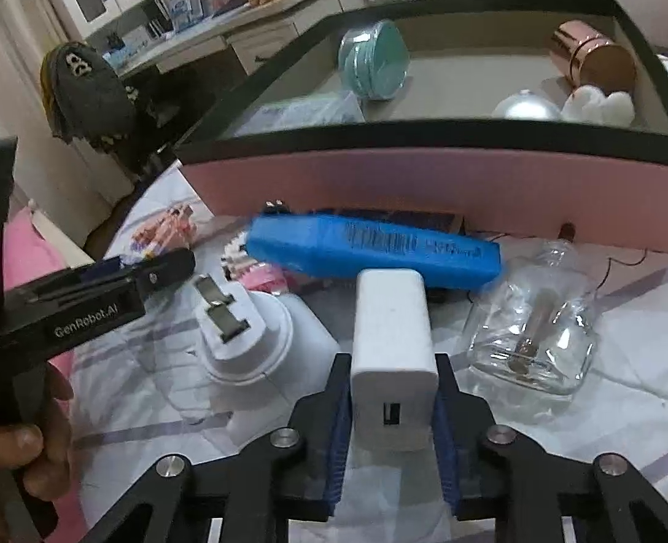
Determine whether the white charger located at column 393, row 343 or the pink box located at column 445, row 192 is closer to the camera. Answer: white charger
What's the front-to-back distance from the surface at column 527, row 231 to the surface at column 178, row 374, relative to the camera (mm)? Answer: 29
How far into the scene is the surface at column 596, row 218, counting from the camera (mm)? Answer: 126
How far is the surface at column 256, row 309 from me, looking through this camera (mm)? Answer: 112
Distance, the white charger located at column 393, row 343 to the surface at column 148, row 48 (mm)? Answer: 2416
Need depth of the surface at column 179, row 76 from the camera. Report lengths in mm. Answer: 1638
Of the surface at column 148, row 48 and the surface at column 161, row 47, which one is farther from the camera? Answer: surface at column 148, row 48
